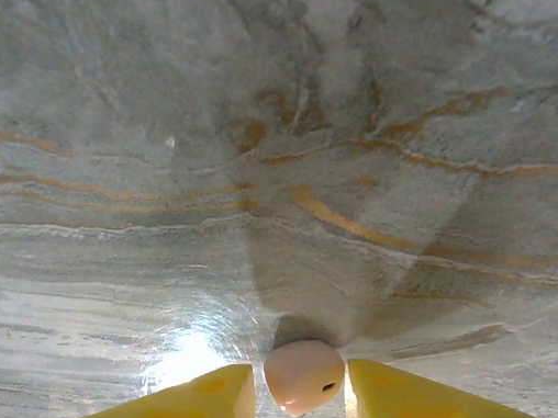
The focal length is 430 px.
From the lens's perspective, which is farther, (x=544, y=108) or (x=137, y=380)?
(x=137, y=380)

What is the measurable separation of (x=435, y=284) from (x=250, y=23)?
52mm

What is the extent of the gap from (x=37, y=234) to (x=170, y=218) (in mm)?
26

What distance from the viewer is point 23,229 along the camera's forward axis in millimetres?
77

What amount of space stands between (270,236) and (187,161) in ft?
0.060

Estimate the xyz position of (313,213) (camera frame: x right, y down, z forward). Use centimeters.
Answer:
(0.5, 0.1, 6.5)

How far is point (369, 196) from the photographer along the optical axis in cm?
6.2

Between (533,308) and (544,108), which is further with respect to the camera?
(533,308)

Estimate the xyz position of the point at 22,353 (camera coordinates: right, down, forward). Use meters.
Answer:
(-0.067, 0.038, 0.113)

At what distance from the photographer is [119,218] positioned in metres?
0.072

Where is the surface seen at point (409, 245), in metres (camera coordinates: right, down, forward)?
(0.021, 0.006, 0.068)

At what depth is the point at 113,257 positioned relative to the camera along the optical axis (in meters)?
0.079

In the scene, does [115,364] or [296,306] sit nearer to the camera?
[296,306]

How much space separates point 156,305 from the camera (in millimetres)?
89

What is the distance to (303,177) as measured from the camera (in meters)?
0.061

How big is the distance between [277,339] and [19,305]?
5.7cm

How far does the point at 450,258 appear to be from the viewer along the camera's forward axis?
0.069 m

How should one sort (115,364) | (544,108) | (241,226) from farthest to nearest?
1. (115,364)
2. (241,226)
3. (544,108)

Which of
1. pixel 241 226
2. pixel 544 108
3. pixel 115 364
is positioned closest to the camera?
pixel 544 108

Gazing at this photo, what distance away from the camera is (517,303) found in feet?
0.244

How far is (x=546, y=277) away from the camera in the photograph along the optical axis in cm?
6.9

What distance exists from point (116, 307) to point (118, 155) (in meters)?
0.042

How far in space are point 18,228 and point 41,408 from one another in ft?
0.309
